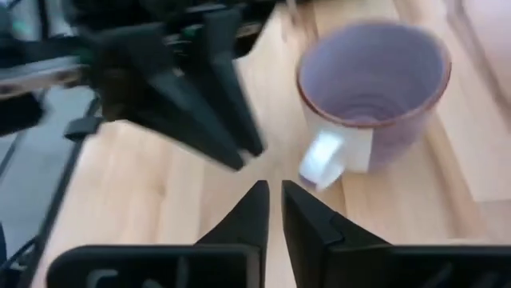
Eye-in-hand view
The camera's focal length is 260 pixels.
What's the spacing between the jaw tips and the handle? (Unit: cm) Just the number. Answer: 5.9
vertical offset, wrist-cam image, gripper line to the cup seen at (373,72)
(Unit: cm) Answer: up: 3.9
Looking down the gripper's axis, how far ahead of the tips is the cup? (Unit: cm) Just the number. Answer: 10.8
Work out how far left or right the cup is from the claw. (Unit: cm) Answer: right: 8.1
